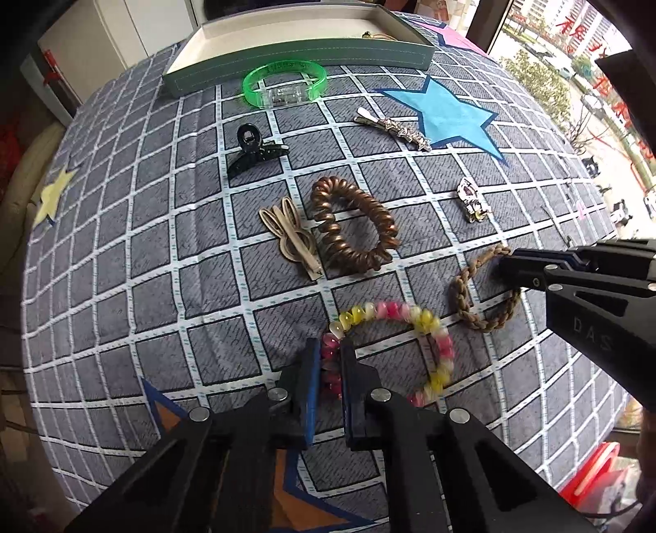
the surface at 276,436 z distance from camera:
0.064 metres
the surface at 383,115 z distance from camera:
0.186 metres
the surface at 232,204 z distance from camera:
0.159 metres
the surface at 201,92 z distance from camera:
0.193 metres
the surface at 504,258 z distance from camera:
0.147 metres
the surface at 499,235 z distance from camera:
0.162 metres
